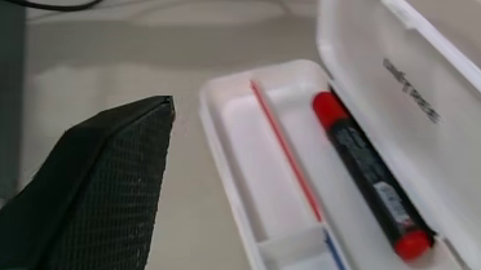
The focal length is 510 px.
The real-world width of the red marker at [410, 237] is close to 1.9 cm.
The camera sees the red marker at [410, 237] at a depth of 23.8 cm.
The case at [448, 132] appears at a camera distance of 24.8 cm.
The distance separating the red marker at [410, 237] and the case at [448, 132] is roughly 5.3 cm.
